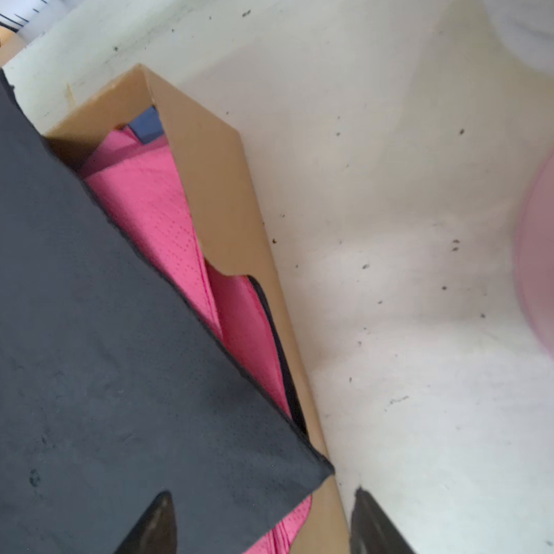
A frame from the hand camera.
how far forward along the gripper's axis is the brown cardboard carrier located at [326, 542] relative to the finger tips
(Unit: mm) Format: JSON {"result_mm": 23}
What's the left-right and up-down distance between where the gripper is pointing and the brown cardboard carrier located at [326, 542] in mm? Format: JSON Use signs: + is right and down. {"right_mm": 24, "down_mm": 53}
